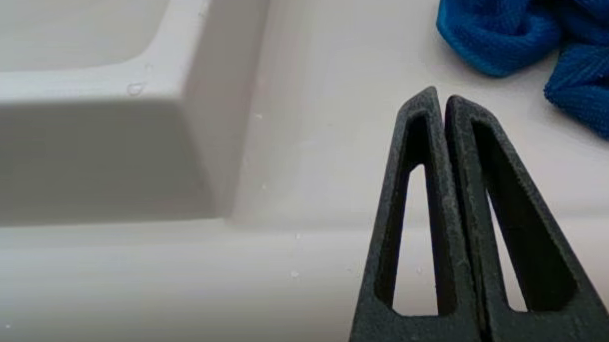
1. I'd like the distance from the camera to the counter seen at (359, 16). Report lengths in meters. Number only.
0.319
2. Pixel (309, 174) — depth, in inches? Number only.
9.6
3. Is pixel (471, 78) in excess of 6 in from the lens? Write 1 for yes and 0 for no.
1
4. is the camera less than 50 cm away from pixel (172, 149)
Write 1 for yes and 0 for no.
1
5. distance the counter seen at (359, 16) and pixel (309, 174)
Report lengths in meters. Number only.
0.112
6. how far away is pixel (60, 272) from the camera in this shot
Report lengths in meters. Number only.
0.218
